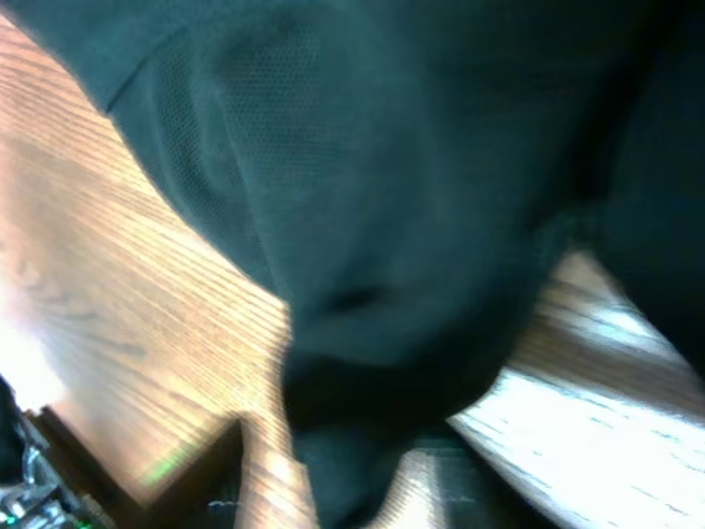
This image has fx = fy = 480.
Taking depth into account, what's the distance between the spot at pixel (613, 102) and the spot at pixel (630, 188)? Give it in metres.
0.013 metres

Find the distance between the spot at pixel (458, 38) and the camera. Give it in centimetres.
6.4 centimetres

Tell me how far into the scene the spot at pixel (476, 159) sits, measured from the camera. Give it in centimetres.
7.0 centimetres

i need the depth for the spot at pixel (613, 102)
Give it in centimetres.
6.5 centimetres

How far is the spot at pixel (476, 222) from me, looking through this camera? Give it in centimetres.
7.4 centimetres

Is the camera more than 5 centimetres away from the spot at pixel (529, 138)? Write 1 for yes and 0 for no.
1

